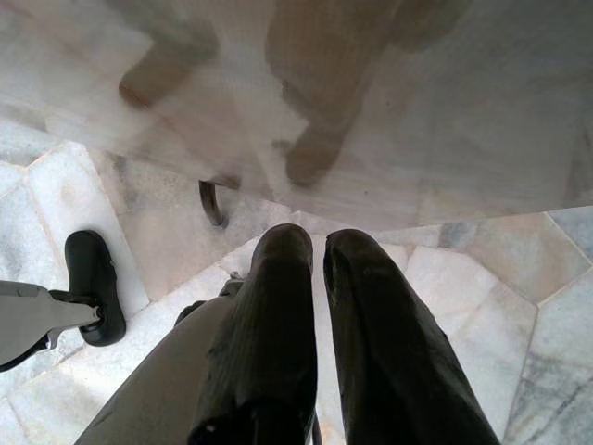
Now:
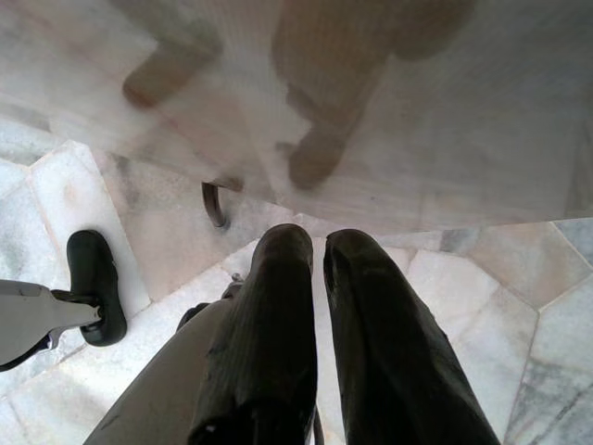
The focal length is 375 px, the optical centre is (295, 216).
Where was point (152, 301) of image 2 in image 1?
[151, 301]
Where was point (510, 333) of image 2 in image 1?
[510, 328]
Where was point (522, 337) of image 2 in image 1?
[521, 332]
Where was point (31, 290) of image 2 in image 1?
[30, 291]
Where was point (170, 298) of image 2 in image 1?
[168, 297]
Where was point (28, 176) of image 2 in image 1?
[25, 177]
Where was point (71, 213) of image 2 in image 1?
[69, 214]
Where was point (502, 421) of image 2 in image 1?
[502, 416]
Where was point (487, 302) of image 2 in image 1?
[486, 298]
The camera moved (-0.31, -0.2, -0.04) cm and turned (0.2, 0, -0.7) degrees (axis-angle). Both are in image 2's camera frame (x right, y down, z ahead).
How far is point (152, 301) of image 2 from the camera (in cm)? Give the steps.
Same point in image 1: (151, 301)
Lens distortion: small
With the camera's turn undone = (151, 301) rotated by (-0.2, 0, 0.7) degrees = (150, 301)
Parallax in x = 150 - 152 = -2 px, too small to triangulate
Depth ≈ 63.8 cm
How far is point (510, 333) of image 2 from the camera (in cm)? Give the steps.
Same point in image 1: (510, 328)
Lens distortion: small
With the camera's turn undone = (510, 328) rotated by (-0.2, 0, 0.7) degrees = (509, 332)
Parallax in x = 509 - 510 = -1 px, too small to triangulate
Depth ≈ 65.7 cm
